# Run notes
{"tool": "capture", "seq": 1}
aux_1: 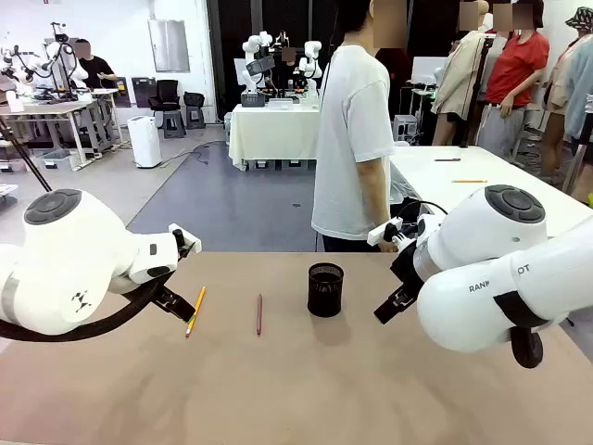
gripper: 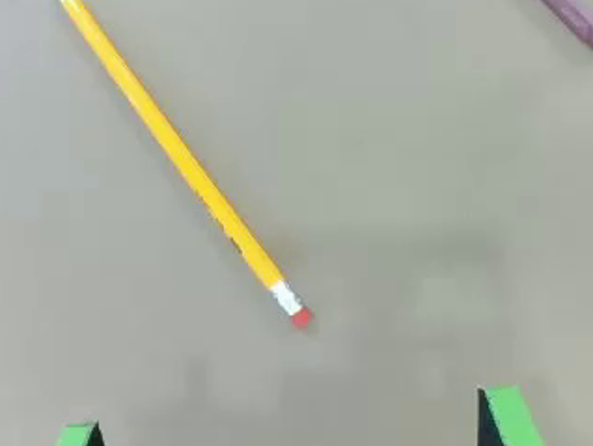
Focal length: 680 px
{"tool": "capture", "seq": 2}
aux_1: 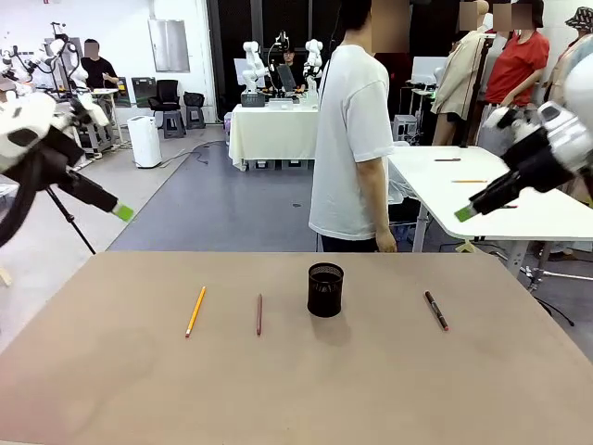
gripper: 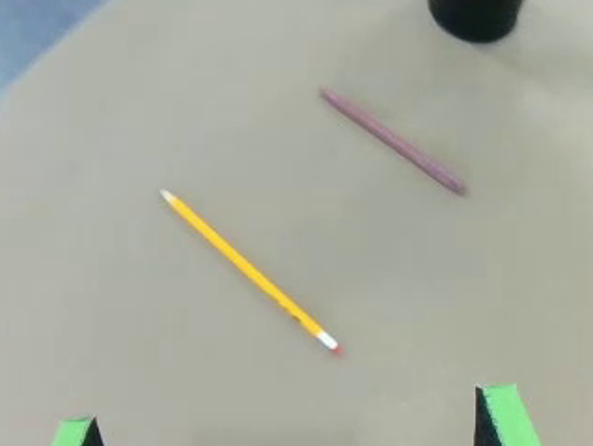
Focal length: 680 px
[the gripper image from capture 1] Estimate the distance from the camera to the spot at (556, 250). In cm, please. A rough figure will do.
about 24cm
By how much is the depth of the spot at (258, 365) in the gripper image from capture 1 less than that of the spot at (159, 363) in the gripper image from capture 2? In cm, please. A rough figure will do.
23cm
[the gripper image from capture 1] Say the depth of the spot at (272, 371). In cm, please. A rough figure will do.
about 25cm
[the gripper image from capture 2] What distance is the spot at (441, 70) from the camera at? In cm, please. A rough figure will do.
about 55cm
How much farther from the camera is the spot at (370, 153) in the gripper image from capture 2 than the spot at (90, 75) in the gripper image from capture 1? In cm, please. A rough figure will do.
25cm
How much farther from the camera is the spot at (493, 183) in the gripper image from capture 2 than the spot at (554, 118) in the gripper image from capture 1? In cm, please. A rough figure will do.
27cm
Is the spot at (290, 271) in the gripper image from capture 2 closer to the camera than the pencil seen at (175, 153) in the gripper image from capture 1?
nope
